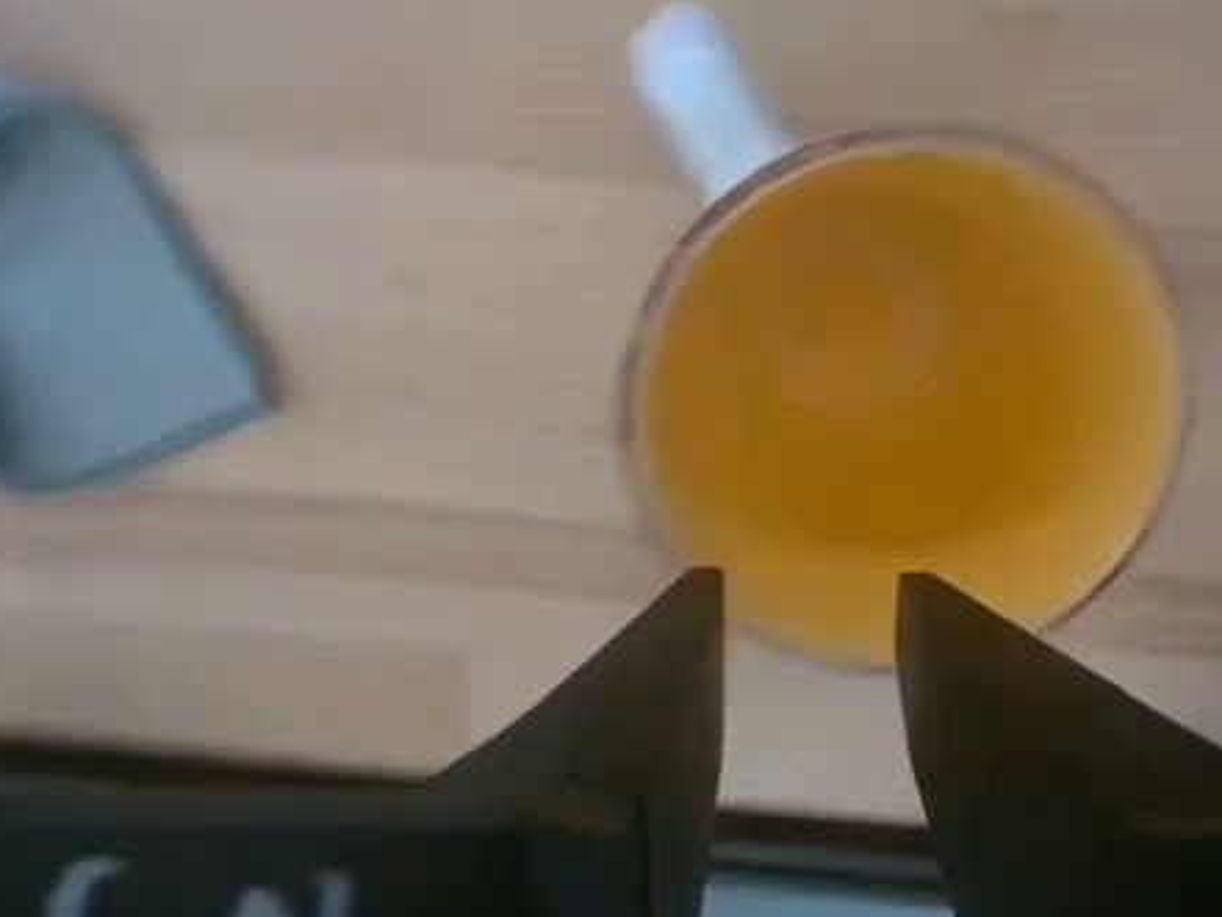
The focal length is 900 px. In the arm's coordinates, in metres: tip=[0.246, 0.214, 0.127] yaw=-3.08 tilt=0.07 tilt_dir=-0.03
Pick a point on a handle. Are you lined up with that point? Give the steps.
Handle: at (716, 120)
Going straight down, the gripper lands at: (806, 348)
Offset right in the image ≈ -0.017 m
Offset up in the image ≈ 0.055 m
Image right, in the arm's axes = (cos(yaw), sin(yaw)) = (cos(-3.08), sin(-3.08)) = (-0.998, -0.062)
Image up, in the arm's axes = (-sin(yaw), cos(yaw)) = (0.062, -0.998)
Move = offset right × image right + offset up × image up = -0.017 × (-0.998, -0.062) + 0.055 × (0.062, -0.998) = (0.020, -0.054) m
Goal = tip + move = (0.246, 0.214) + (0.020, -0.054) = (0.266, 0.160) m
Length of the move = √(0.020² + (-0.054)²) = 0.058 m
Lined up (within 0.02 m)? 0.058 ≥ 0.02, so no
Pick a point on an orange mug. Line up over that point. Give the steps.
Orange mug: at (907, 392)
Going straight down, the gripper lands at: (806, 348)
Offset right in the image ≈ 0.026 m
Offset up in the image ≈ -0.011 m
Image right, in the arm's axes = (cos(yaw), sin(yaw)) = (cos(-3.08), sin(-3.08)) = (-0.998, -0.062)
Image up, in the arm's axes = (-sin(yaw), cos(yaw)) = (0.062, -0.998)
Move = offset right × image right + offset up × image up = 0.026 × (-0.998, -0.062) + (-0.011) × (0.062, -0.998) = (-0.027, 0.009) m
Goal = tip + move = (0.246, 0.214) + (-0.027, 0.009) = (0.219, 0.223) m
Length of the move = √((-0.027)² + 0.009²) = 0.028 m
Lined up before moving (within 0.02 m)? 0.028 ≥ 0.02, so no
